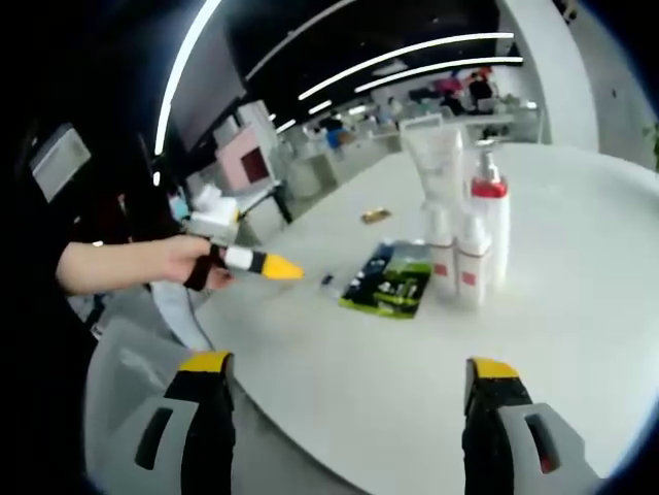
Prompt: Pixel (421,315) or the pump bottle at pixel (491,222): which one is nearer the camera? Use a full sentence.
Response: Pixel (421,315) and the pump bottle at pixel (491,222) differ in depth, and the closer of them is the pump bottle at pixel (491,222).

